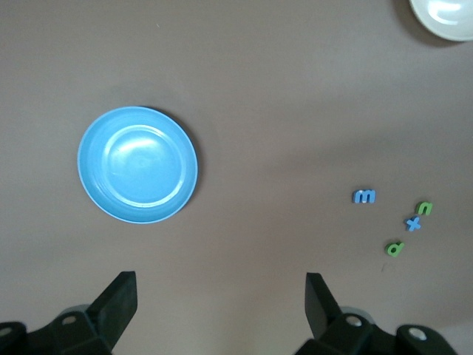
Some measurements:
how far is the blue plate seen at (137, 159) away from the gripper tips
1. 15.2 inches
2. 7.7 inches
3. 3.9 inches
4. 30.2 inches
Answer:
1
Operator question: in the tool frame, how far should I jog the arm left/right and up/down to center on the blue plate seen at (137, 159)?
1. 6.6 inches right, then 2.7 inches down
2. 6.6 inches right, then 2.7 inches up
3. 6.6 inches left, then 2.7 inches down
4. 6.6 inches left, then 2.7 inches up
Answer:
4
